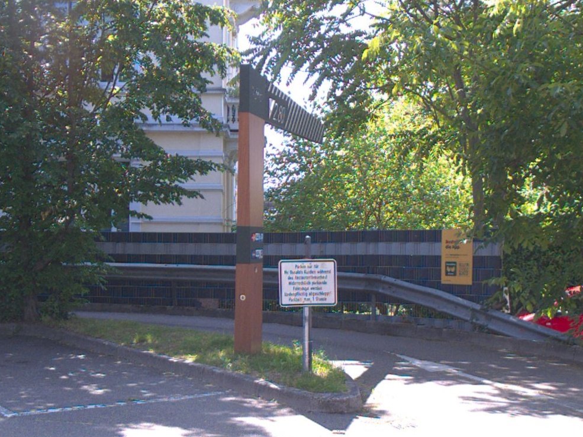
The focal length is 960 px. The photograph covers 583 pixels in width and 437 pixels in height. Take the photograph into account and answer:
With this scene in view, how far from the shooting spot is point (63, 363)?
37.5 feet

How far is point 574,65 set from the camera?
1224 cm

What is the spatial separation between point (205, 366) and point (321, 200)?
41.8ft

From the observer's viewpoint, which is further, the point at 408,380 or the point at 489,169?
the point at 489,169

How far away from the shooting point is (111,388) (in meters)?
9.89

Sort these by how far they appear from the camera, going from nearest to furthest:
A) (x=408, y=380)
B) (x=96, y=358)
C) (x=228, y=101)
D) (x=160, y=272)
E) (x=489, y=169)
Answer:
1. (x=408, y=380)
2. (x=96, y=358)
3. (x=489, y=169)
4. (x=160, y=272)
5. (x=228, y=101)

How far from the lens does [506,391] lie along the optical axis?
10081 mm

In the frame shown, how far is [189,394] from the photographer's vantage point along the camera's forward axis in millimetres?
9622

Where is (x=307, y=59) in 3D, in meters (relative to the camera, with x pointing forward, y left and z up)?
(16.62, -0.27, 2.62)

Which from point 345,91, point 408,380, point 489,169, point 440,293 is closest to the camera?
point 408,380

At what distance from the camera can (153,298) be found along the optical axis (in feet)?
59.5

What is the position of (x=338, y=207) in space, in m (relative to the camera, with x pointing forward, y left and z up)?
(24.73, -1.20, 0.26)

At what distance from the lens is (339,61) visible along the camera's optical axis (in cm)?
1891

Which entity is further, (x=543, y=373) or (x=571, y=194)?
(x=571, y=194)

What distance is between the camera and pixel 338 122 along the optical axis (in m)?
18.4

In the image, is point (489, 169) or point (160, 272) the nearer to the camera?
point (489, 169)

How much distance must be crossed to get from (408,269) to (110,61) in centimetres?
614

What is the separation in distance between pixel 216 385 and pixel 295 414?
157cm

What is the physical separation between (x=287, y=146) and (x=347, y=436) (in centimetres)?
1640

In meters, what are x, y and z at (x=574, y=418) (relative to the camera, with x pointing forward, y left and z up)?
(8.76, -2.53, -1.71)

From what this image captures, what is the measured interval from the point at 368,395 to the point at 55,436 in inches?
134

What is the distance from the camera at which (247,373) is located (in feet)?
32.9

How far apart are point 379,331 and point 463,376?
4433 millimetres
